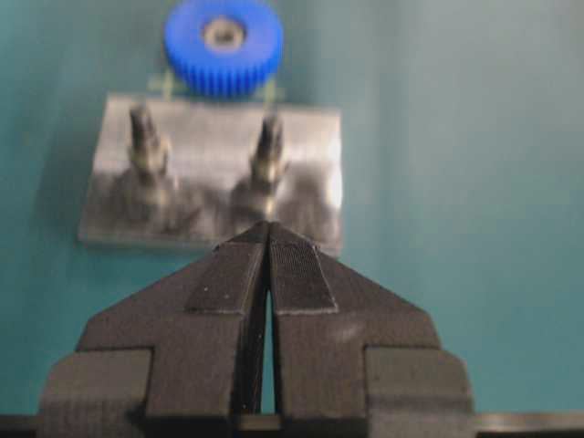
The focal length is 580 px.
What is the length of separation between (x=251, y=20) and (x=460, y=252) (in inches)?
8.51

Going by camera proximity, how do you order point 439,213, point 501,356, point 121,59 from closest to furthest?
point 501,356 → point 439,213 → point 121,59

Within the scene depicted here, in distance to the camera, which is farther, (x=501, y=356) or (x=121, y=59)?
(x=121, y=59)

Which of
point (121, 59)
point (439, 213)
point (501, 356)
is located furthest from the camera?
point (121, 59)

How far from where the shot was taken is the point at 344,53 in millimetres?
433

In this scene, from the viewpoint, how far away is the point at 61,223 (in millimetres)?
350

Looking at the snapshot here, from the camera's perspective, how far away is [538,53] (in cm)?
44.7

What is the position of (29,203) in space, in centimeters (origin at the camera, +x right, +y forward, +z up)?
(-15.5, 35.6, 0.8)

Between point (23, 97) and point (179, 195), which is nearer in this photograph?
point (179, 195)

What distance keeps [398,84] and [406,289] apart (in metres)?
0.16

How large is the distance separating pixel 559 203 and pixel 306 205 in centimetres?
17.2

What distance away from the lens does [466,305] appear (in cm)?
34.1

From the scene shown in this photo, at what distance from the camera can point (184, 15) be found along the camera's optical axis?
0.41 metres

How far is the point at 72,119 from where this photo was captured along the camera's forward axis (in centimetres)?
38.8

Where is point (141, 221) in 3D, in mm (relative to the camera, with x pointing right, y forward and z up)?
(-80, 332, -3)

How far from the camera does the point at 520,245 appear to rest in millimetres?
363

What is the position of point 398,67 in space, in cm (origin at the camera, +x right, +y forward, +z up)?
(8.7, 43.1, 11.0)

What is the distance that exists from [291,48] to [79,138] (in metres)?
0.17

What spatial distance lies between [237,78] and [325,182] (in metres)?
0.10

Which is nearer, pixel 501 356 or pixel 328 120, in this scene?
pixel 501 356

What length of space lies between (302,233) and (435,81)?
17.4cm

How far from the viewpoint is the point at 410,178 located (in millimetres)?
383

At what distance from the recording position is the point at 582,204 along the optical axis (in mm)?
381
